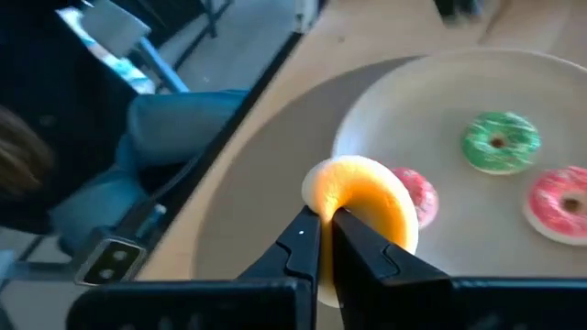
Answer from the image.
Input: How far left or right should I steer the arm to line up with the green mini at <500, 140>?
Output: With respect to the gripper tips, the lateral displacement of the green mini at <500, 140> is 13.9 centimetres right.
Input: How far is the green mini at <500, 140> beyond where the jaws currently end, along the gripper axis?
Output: Along the tool axis, the green mini at <500, 140> sits beyond the tool tip by 11.5 centimetres.
